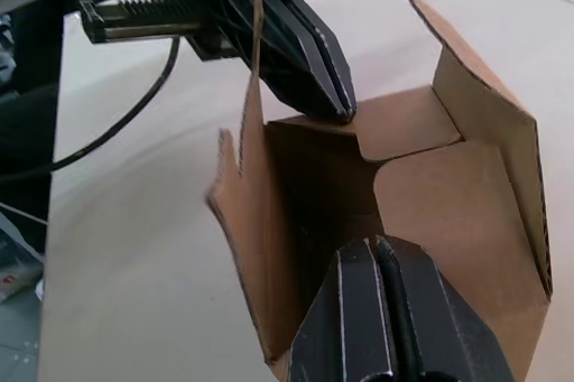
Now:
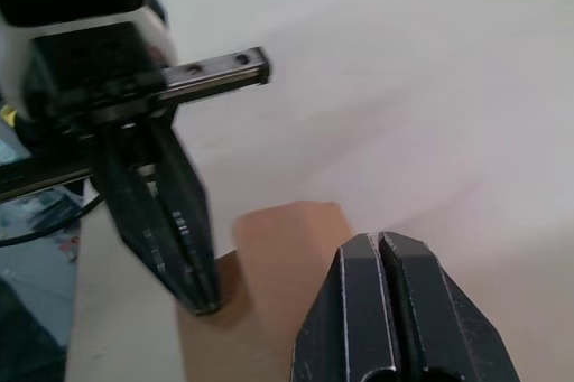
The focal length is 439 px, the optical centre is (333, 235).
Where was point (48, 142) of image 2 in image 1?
moved
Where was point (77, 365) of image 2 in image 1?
[54, 332]
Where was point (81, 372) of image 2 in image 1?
[58, 338]
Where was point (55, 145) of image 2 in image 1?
moved
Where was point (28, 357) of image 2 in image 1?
out of view
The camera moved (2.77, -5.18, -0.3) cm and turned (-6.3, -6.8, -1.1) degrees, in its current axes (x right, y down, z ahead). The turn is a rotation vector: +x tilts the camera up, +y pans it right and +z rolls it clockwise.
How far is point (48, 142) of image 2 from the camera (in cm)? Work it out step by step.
In image 1: it moved, so can't triangulate
Estimated depth ≈ 16.4 cm
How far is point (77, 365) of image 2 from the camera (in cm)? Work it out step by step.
In image 1: (54, 332)
Lens distortion: small
With the camera's turn undone = (54, 332) rotated by (6.3, 6.8, 1.1) degrees = (125, 273)
Disparity in y = 273 - 365 = -92 px
Pixels from centre = 273 - 235 = 38 px
Depth = (focal length · move down - pixels from centre · move ahead) / disparity = (439 · (-5.18) - 38 · (-0.3)) / (-92) = (-2274.02 - (-11.4)) / (-92) = -2262.62 / (-92) = 24.6 cm
